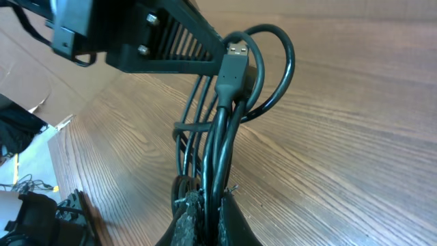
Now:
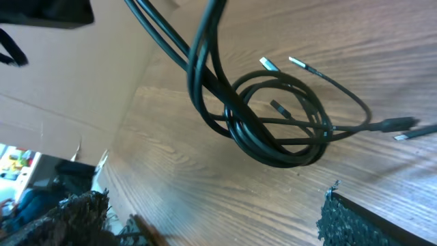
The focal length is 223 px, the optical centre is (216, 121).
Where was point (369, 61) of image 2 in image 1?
[351, 130]
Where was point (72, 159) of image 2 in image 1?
[31, 110]
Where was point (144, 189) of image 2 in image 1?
[100, 168]
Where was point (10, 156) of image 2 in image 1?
out of view
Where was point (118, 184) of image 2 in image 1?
[72, 154]
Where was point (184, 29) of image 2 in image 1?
hidden
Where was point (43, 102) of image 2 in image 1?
[24, 41]
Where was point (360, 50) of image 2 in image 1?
[347, 118]
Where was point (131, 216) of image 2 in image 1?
[76, 191]
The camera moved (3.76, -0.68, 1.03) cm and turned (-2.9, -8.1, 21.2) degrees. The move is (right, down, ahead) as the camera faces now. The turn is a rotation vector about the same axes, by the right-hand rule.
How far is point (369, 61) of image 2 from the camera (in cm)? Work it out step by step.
Same point in image 1: (351, 130)
Lens distortion: small
Without the rotation = (351, 130) rotated by (2.9, 8.1, -21.2) degrees = (390, 58)
Shift in x = 390 - 369 = 21 px
Pixels from centre = 390 - 216 = 174 px
Depth = (focal length * move right - pixels from centre * move ahead) / shift = (223 * 3.76 - 174 * 1.03) / 21 = (838.48 - 179.22) / 21 = 659.26 / 21 = 31.4 cm
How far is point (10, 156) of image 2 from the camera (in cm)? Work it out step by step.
Same point in image 1: out of view, so can't triangulate
Depth by eye ~ 281.8 cm
